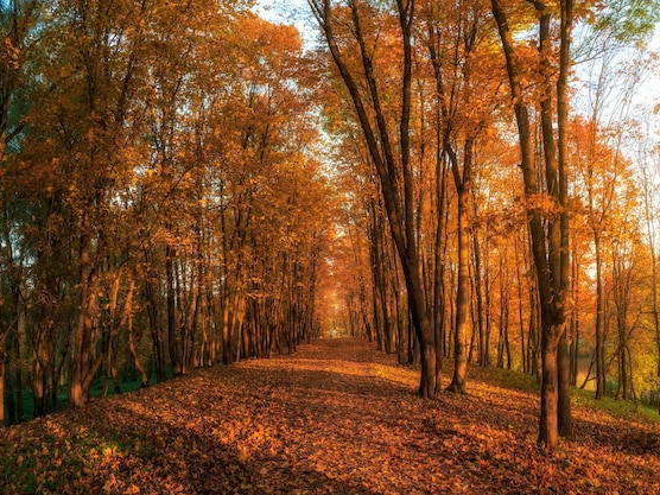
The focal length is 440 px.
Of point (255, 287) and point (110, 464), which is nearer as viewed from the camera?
point (110, 464)

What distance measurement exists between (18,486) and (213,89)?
475 inches

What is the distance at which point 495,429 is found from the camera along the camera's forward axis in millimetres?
8713

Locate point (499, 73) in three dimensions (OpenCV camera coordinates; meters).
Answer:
(4.49, -4.64, 11.64)

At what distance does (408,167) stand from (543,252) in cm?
506

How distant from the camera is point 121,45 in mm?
11141

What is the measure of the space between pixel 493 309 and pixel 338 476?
32.4 m

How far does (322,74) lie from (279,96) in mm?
7359

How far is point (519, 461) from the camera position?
263 inches

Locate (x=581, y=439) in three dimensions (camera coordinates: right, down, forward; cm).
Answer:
(540, 414, 942)

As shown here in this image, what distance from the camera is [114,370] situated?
63.4 ft

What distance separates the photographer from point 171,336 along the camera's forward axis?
18.4 meters

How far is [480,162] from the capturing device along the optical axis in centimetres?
2148

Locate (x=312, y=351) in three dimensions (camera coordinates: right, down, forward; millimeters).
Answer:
(-1210, 7302, 30559)

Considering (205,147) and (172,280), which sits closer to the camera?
(205,147)

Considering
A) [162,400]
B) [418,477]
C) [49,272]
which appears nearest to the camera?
[418,477]

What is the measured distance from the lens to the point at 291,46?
20.7 meters

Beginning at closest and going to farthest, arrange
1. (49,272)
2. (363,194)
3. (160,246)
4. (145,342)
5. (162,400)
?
(162,400) → (49,272) → (160,246) → (363,194) → (145,342)

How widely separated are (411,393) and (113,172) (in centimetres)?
946

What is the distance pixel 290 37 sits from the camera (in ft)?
67.5

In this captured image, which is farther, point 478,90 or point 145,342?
point 145,342

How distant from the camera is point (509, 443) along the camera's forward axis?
25.2 feet

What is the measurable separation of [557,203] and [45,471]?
868cm
